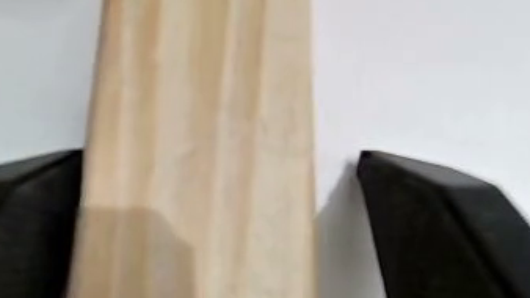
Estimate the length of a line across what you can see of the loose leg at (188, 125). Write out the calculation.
True size ≈ 3.7 cm
Endpoints: (88, 125), (312, 125)
Size in the image = 312 - 88 = 224 px
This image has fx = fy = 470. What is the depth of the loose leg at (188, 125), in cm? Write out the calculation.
Depth = focal length × true size / size in the image = 470 × 3.7 / 224 = 7.8 cm
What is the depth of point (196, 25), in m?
0.083
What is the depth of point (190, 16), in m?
0.084
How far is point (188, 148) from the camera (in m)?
0.078
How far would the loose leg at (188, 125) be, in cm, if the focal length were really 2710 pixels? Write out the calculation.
Depth = focal length × true size / size in the image = 2710 × 3.7 / 224 = 44.8 cm
